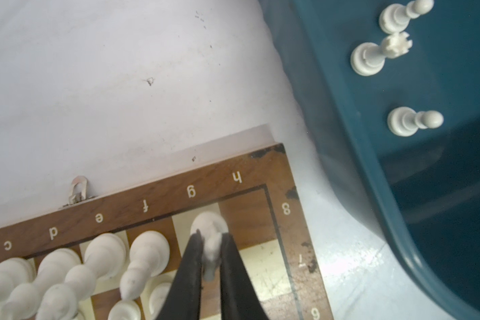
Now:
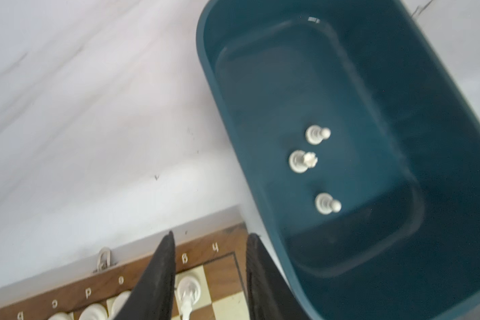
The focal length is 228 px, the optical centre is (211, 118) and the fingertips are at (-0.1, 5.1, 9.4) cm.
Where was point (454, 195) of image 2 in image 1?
out of view
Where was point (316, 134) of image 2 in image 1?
[401, 15]
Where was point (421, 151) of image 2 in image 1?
out of view
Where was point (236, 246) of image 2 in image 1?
[268, 177]
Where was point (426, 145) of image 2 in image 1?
out of view
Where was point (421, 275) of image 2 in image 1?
out of view
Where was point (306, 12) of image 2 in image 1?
out of view
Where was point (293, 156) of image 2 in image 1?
[360, 50]
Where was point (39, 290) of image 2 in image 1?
out of view
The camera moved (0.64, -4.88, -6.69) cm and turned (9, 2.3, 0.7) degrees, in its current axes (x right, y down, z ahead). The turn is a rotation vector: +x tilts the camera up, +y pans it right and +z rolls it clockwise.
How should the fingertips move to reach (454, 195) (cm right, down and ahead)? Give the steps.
Match in image 1: out of view, so can't triangulate
Depth by eye: about 18.0 cm
Right of the camera: about 19.2 cm
Down from the camera: about 5.7 cm
Offset = (right, down, depth) - fingertips = (19.2, 5.7, 18.0) - (-0.1, 5.1, 9.4) = (19.3, 0.6, 8.6) cm
Between the fingers? no
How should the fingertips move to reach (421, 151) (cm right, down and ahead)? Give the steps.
Match in image 1: out of view, so can't triangulate
Depth by eye: about 19.5 cm
Right of the camera = (x - centre x) * depth / focal length = (421 - 211) * 19.5 / 228 = 18.0 cm
Down from the camera = (y - centre y) * depth / focal length = (151 - 118) * 19.5 / 228 = 2.8 cm
Offset = (right, down, depth) - fingertips = (18.0, 2.8, 19.5) - (-0.1, 5.1, 9.4) = (18.1, -2.3, 10.1) cm
Between the fingers? no
